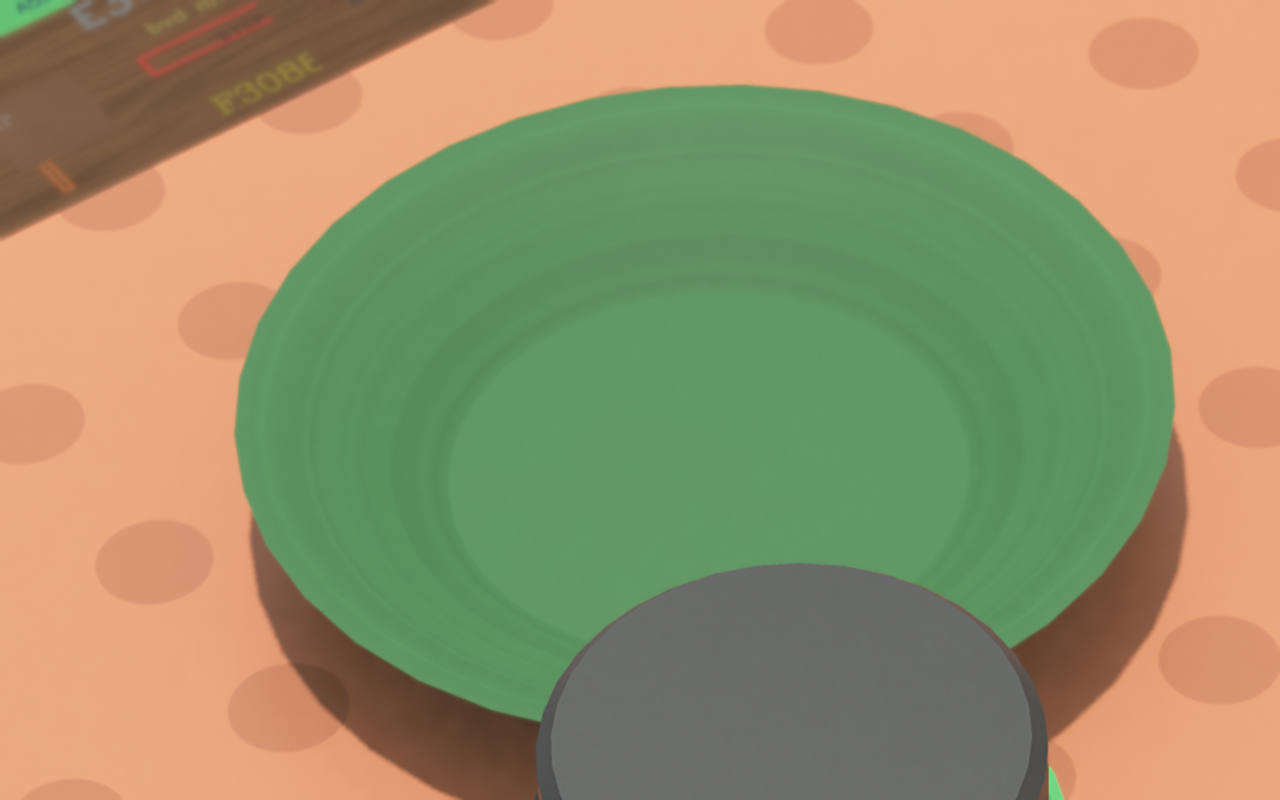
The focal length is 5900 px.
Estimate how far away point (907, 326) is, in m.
0.978
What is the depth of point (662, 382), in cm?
97.4
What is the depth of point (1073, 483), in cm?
93.7
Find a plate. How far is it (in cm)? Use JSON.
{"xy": [696, 378], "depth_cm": 97.4}
